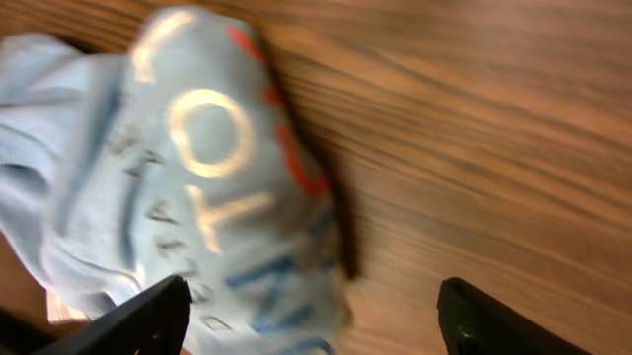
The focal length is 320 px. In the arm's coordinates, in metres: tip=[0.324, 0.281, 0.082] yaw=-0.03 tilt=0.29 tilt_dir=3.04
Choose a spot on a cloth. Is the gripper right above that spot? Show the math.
Cloth: at (163, 180)
Where the gripper would land: (361, 176)
Gap right in the picture ≈ -0.077 m
Gap up in the picture ≈ 0.012 m
Picture right, in the arm's axes = (cos(yaw), sin(yaw)) = (cos(-0.03), sin(-0.03)) = (1.000, -0.030)
Picture up, in the arm's axes = (-sin(yaw), cos(yaw)) = (0.030, 1.000)
Move = gap right · picture right + gap up · picture up = -0.077 · (1.000, -0.030) + 0.012 · (0.030, 1.000) = (-0.077, 0.014) m
Goal = tip + move = (0.324, 0.281) + (-0.077, 0.014) = (0.247, 0.295) m
Length of the move = √((-0.077)² + 0.014²) = 0.078 m
Lined up (within 0.02 m)? 0.078 ≥ 0.02, so no
